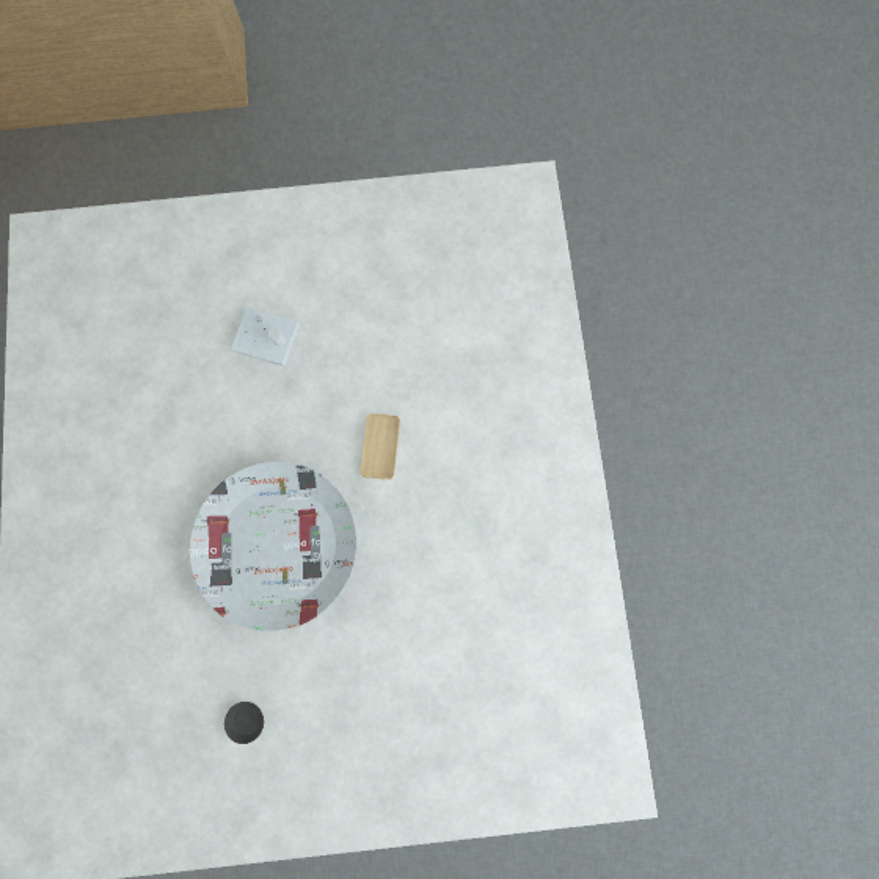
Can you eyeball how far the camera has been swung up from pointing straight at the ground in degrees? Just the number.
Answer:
11
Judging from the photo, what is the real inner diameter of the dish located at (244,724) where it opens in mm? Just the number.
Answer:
61
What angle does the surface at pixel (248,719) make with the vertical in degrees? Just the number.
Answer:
90
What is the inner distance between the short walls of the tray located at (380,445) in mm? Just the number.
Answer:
110
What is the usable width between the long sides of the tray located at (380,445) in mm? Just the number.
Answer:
56
